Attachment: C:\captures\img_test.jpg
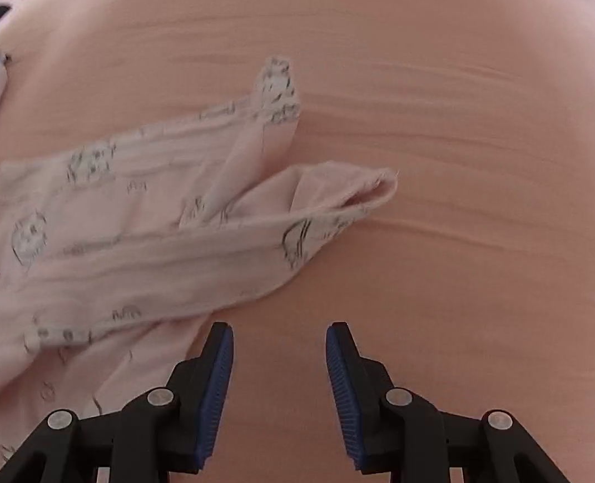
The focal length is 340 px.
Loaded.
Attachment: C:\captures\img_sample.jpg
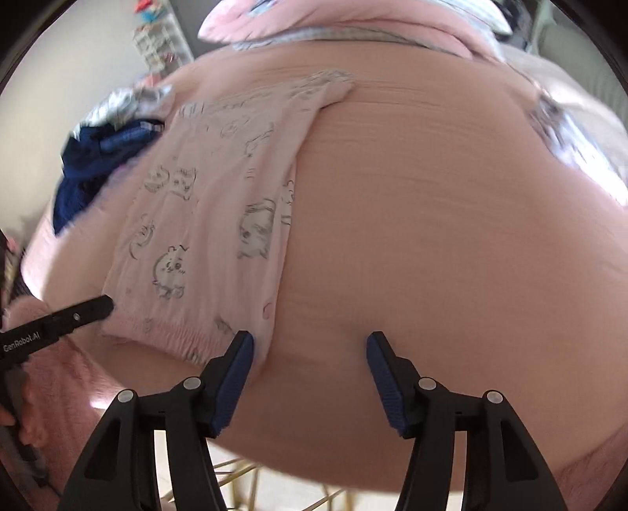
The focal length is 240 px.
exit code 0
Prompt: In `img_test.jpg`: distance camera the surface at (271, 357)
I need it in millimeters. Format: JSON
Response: {"estimate_mm": 126}

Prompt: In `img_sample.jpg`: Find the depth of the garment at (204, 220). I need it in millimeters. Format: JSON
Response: {"estimate_mm": 193}

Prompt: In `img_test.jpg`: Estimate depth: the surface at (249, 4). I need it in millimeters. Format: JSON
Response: {"estimate_mm": 237}

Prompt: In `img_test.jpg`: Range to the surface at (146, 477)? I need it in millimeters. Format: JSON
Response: {"estimate_mm": 49}

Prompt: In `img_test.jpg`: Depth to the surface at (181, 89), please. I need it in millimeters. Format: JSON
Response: {"estimate_mm": 197}

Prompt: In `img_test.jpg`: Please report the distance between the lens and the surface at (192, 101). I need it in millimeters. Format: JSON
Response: {"estimate_mm": 190}

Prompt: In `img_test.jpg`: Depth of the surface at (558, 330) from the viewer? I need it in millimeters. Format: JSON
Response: {"estimate_mm": 113}

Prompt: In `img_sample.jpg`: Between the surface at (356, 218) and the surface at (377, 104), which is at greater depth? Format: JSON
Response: {"estimate": "surface at (377, 104)"}

